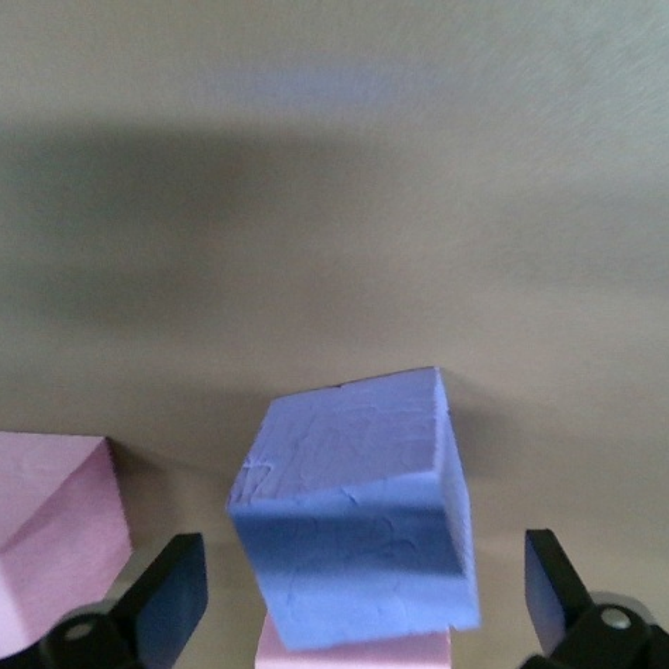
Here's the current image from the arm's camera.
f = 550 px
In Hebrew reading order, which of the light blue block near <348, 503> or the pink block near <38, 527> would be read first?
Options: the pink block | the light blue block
the light blue block
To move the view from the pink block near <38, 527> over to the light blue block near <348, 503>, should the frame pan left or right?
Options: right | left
right
